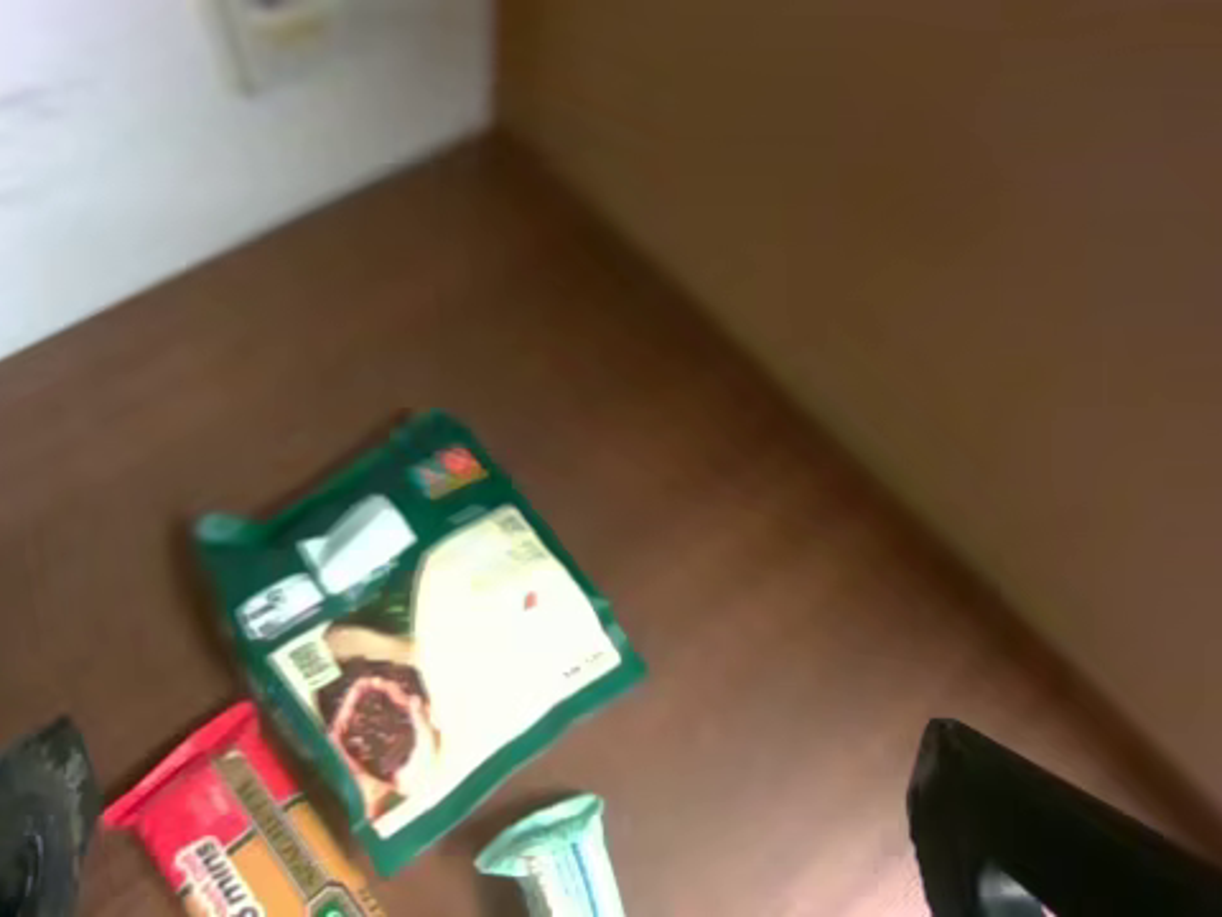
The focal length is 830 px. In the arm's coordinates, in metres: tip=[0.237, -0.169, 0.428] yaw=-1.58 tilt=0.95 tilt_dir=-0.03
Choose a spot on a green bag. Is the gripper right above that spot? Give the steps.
Green bag: pixel (418, 620)
Where the gripper would land: (485, 893)
Error right in the picture ~ -0.042 m
Error up in the picture ~ 0.143 m
Picture right, in the arm's axes = (cos(yaw), sin(yaw)) = (cos(-1.58), sin(-1.58)) = (-0.009, -1.000)
Picture up, in the arm's axes = (-sin(yaw), cos(yaw)) = (1.000, -0.009)
Move = error right * picture right + error up * picture up = -0.042 * (-0.009, -1.000) + 0.143 * (1.000, -0.009) = (0.143, 0.041) m
Goal = tip + move = (0.237, -0.169) + (0.143, 0.041) = (0.380, -0.128) m
Length of the move = sqrt(0.143**2 + 0.041**2) = 0.149 m
Lined up (within 0.02 m)? 0.149 >= 0.02, so no
